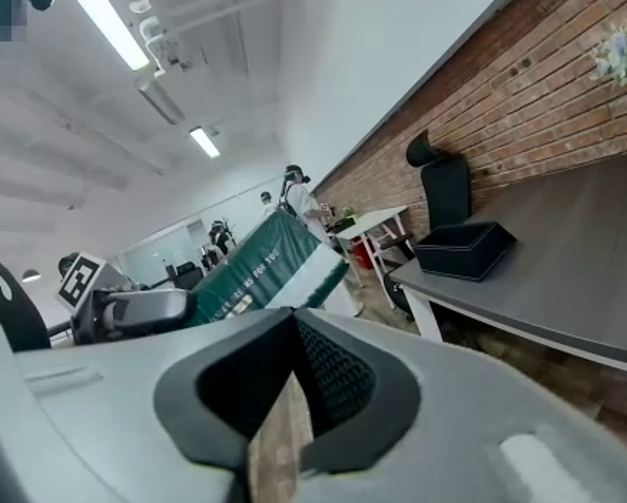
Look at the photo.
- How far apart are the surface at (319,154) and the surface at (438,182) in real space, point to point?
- 1.83 meters
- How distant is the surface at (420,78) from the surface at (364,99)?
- 0.54 meters
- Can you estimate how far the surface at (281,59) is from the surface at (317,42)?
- 1.04 meters
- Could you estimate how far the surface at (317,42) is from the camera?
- 1.24 meters
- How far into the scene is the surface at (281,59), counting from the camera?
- 1.95 meters
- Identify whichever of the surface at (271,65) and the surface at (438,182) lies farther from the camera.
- The surface at (271,65)
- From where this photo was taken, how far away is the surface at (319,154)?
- 2.60 meters
